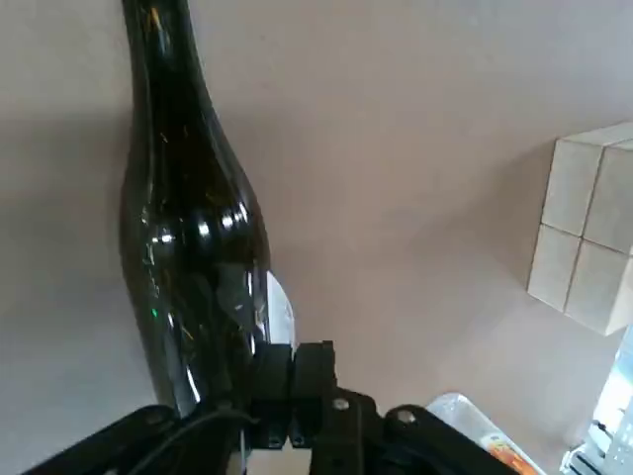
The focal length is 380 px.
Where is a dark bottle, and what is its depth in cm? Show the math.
Position in the image: (194, 244)
Endpoints: (121, 213), (251, 190)
Size in pixels = √((251 − 121)² + (213 − 190)²) = 132 px
Real size ≈ 7.2 cm
Distance from the camera = focal length × real size ÷ size in pixels = 380 × 7.2 ÷ 132 = 20.7 cm
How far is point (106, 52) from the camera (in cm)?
20.9
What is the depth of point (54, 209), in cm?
22.6
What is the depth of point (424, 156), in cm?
33.5
